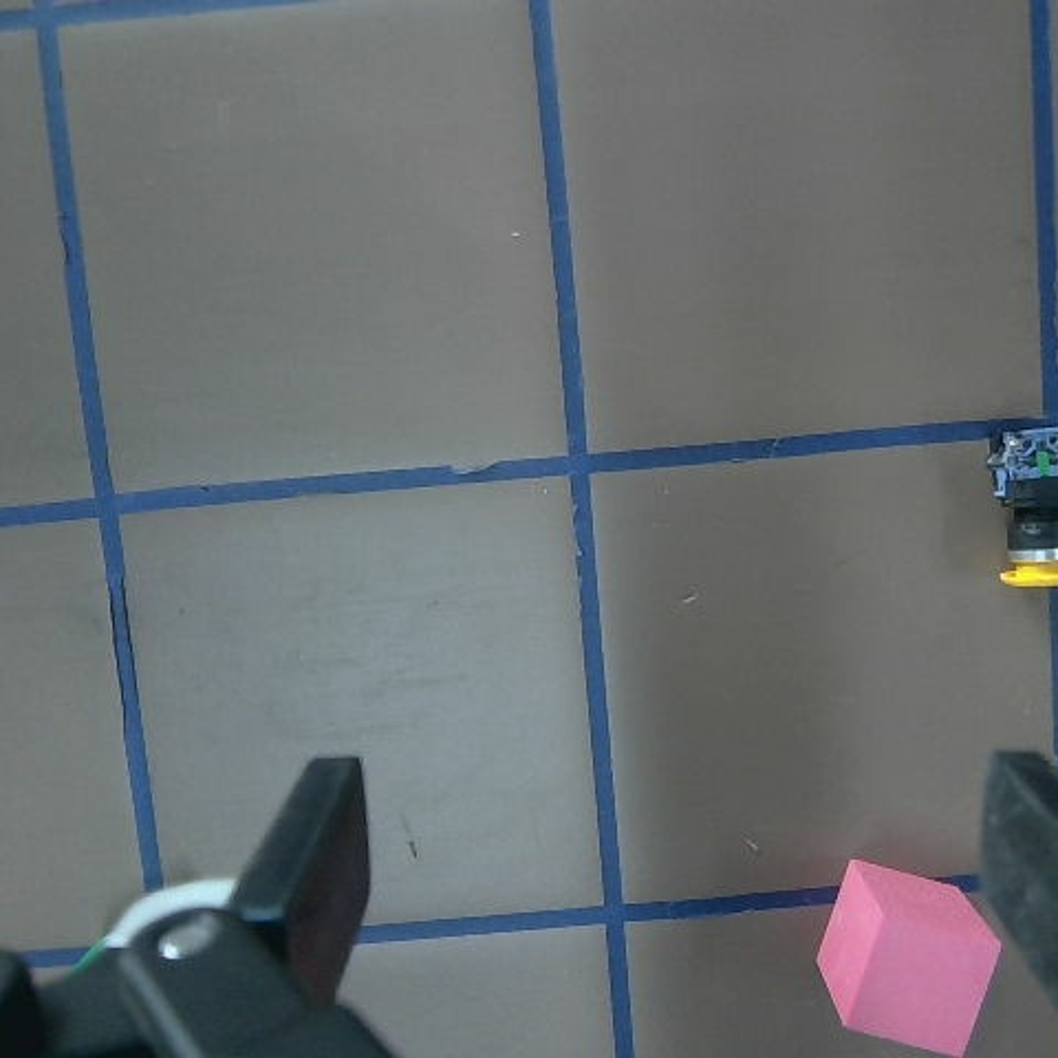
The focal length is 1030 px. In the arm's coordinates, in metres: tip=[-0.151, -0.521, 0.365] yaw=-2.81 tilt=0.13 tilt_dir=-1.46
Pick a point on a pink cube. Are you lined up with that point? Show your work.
Pink cube: at (907, 957)
Going straight down, the gripper lands at: (620, 544)
Error right in the picture: about 0.128 m
Error up in the picture: about -0.188 m
Picture right, in the arm's axes = (cos(yaw), sin(yaw)) = (cos(-2.81), sin(-2.81)) = (-0.946, -0.326)
Picture up, in the arm's axes = (-sin(yaw), cos(yaw)) = (0.326, -0.946)
Move = error right * picture right + error up * picture up = 0.128 * (-0.946, -0.326) + (-0.188) * (0.326, -0.946) = (-0.182, 0.136) m
New position = tip + move = (-0.151, -0.521) + (-0.182, 0.136) = (-0.333, -0.385) m
Distance to move = sqrt((-0.182)^2 + 0.136^2) = 0.227 m
Lined up (within 0.02 m)? 0.227 >= 0.02, so no
